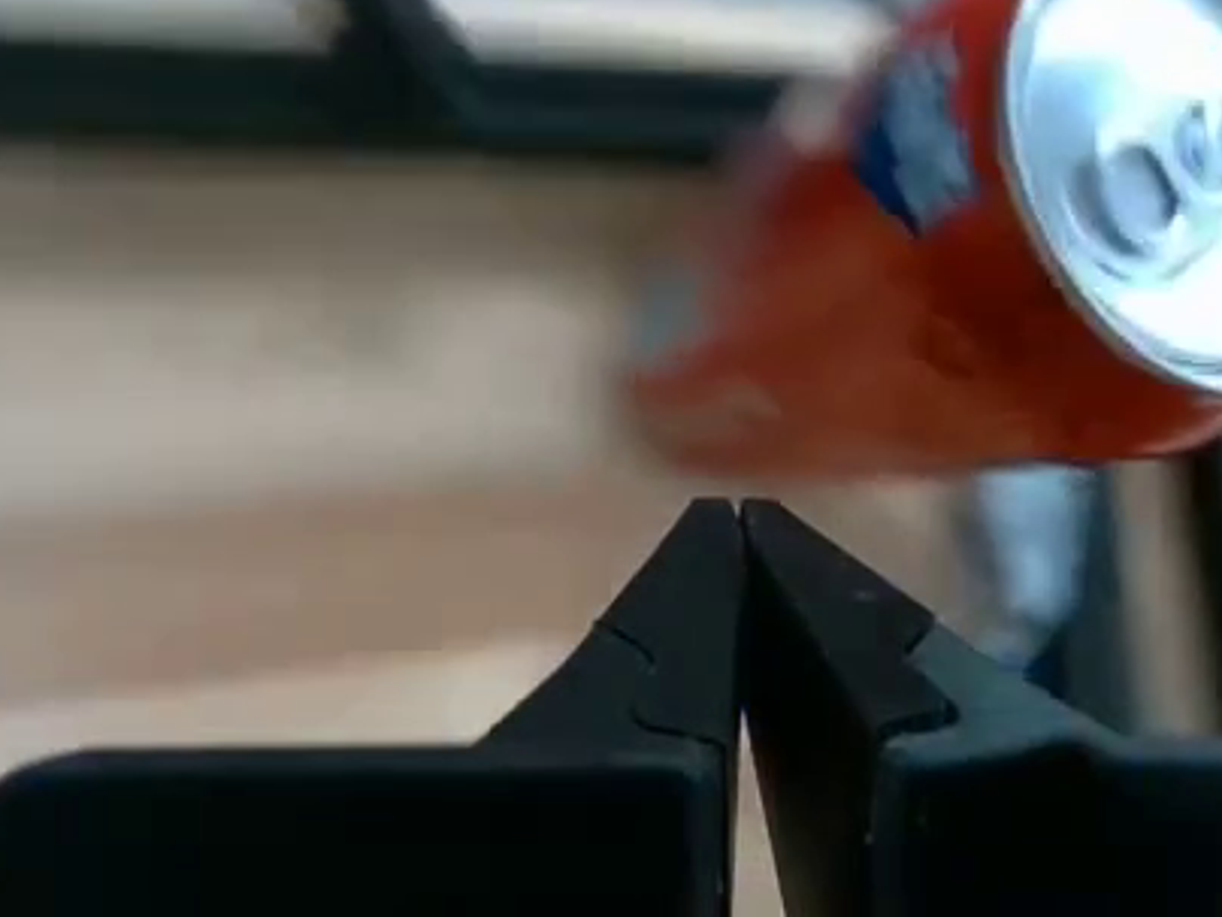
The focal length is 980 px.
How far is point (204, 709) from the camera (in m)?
0.18
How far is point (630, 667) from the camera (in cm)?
6.7
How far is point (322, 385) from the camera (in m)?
0.19
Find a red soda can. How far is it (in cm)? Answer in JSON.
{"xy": [1014, 270], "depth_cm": 10.4}
